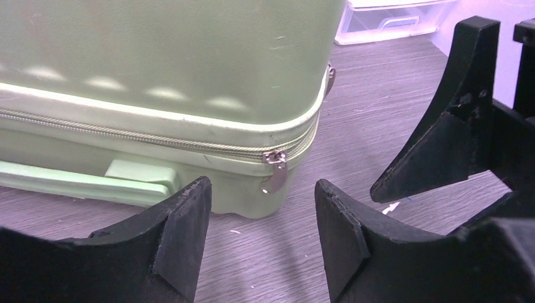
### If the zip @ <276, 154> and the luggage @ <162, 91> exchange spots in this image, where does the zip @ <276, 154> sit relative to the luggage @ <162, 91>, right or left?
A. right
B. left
B. left

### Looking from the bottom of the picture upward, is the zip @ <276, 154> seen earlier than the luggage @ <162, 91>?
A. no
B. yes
B. yes

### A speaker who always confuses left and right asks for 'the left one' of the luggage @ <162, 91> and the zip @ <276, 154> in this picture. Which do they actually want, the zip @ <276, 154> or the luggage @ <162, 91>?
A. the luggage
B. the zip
B. the zip

